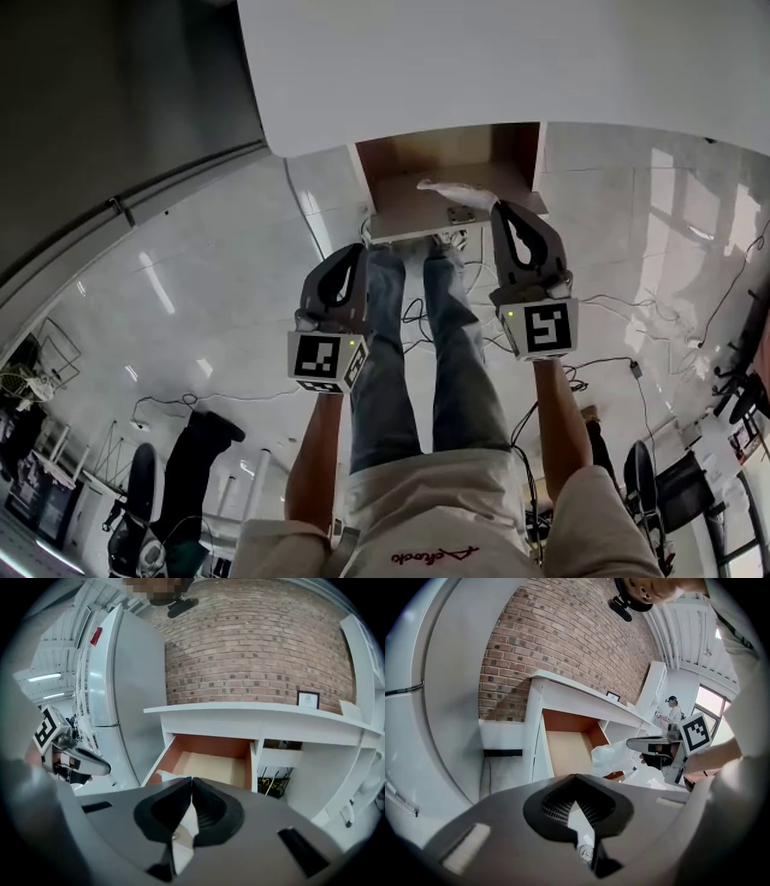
what depth is the drawer at pixel (216, 765) at
(Unit: mm) -> 337 mm
Estimate how far the surface at (176, 679) lies from the drawer at pixel (216, 765) in the physical scene. (Unit: mm) -> 830 mm
I want to know how far the tall white fridge at pixel (129, 687) is from the camera. (Unit: mm) -> 455 mm
Next, the distance between the surface at (234, 739) and the tall white fridge at pixel (129, 687). (Unit: mm) -> 628 mm
Give me the depth of the surface at (263, 678). (Unit: mm) -> 533 mm
Is the surface at (234, 739) located more distant from the camera compared to the surface at (176, 679)? Reply YES or NO. -> NO
Say which is nearer to the lens: the surface at (226, 705) or the surface at (179, 741). -> the surface at (226, 705)
